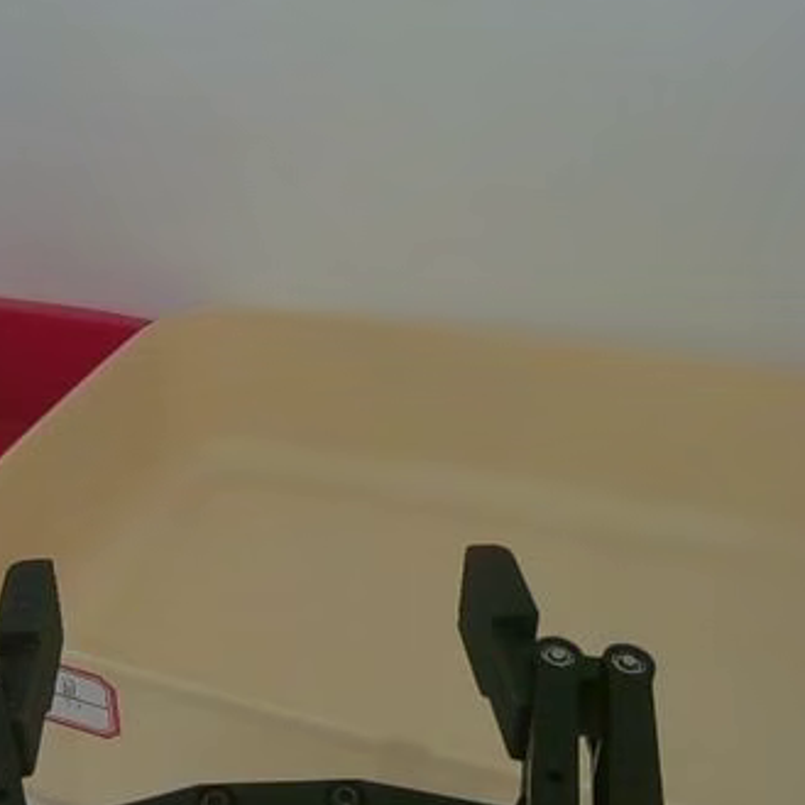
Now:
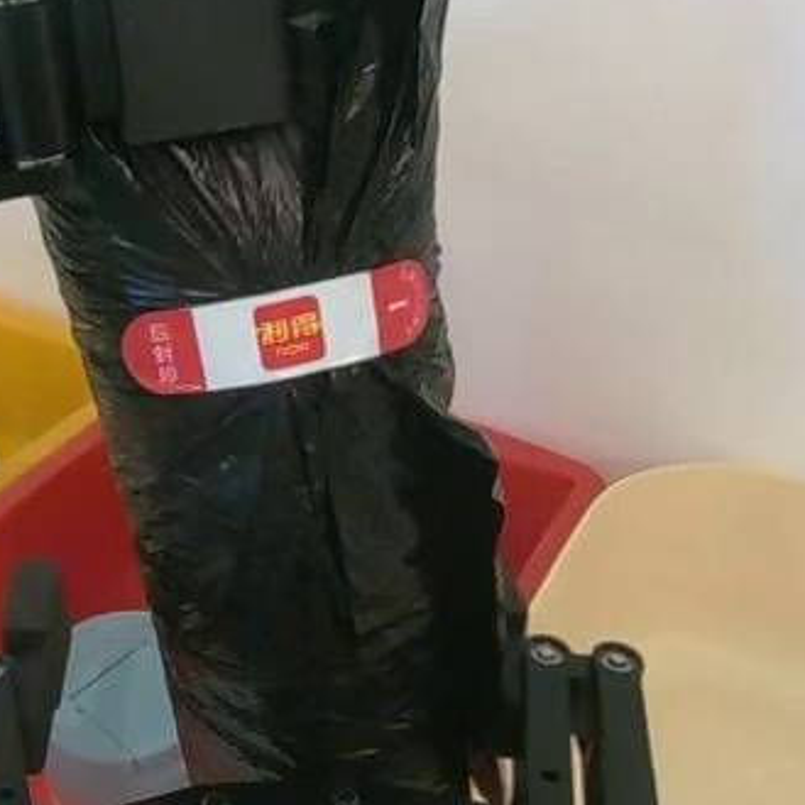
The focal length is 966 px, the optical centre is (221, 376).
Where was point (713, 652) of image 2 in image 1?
[251, 446]
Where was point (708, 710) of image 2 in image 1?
[245, 480]
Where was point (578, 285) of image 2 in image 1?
[128, 192]
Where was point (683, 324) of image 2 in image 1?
[198, 211]
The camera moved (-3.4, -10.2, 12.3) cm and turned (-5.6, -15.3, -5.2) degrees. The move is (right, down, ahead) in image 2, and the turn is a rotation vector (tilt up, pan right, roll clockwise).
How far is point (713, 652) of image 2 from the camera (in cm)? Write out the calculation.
In image 1: (251, 446)
Lens distortion: small
Corrected for the turn = (251, 446) rotated by (5.6, 15.3, 5.2) degrees = (515, 367)
Disparity in y = 367 - 652 = -285 px
Pixels from centre = 367 - 376 = -9 px
Depth = (focal length * move down - pixels from centre * move ahead) / disparity = (966 * (-10.2) - (-9) * 12.3) / (-285) = (-9853.2 - (-110.7)) / (-285) = -9742.5 / (-285) = 34.2 cm
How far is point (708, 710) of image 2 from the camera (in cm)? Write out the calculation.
In image 1: (245, 480)
Lens distortion: small
Corrected for the turn = (245, 480) rotated by (5.6, 15.3, 5.2) degrees = (504, 401)
Disparity in y = 401 - 710 = -309 px
Pixels from centre = 401 - 376 = 25 px
Depth = (focal length * move down - pixels from centre * move ahead) / disparity = (966 * (-10.2) - 25 * 12.3) / (-309) = (-9853.2 - 307.5) / (-309) = -10160.7 / (-309) = 32.9 cm
